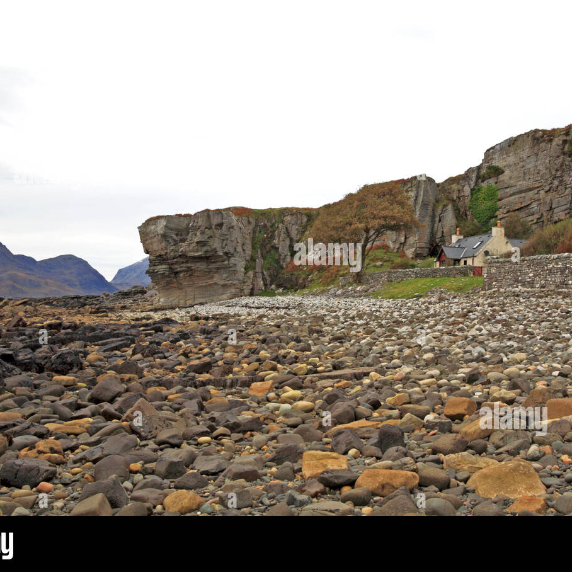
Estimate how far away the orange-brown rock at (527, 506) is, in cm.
411.7
